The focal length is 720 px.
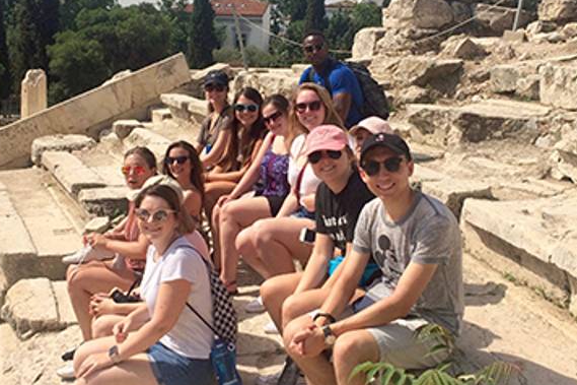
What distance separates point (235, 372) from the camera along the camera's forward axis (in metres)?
3.32

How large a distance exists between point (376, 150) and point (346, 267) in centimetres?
55

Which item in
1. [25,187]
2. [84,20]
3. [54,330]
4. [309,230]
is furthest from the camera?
[84,20]

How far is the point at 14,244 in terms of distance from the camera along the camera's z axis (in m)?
5.92

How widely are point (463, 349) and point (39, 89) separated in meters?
12.6

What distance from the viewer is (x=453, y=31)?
38.8 feet

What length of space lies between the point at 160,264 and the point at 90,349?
0.48 m

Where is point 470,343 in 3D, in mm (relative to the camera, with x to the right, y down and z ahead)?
(797, 663, 3152)

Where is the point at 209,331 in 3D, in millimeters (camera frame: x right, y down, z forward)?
(-357, 627, 3231)

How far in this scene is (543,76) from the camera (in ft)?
23.7

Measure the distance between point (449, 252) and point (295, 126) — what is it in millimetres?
1886

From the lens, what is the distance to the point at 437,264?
273 cm

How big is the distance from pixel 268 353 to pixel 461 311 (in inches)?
54.0

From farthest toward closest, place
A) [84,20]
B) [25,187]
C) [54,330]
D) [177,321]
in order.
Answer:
[84,20]
[25,187]
[54,330]
[177,321]

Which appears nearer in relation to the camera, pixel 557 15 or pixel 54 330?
pixel 54 330

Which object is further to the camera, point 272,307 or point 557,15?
point 557,15

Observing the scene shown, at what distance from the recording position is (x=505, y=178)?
545 centimetres

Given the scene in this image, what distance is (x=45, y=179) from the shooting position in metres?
9.39

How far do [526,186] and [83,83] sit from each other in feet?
104

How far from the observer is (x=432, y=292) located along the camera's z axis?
9.27 feet

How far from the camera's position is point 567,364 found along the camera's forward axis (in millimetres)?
2919

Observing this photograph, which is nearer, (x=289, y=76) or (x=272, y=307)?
(x=272, y=307)

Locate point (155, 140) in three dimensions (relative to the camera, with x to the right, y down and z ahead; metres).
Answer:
(-1.72, -0.67, 9.26)
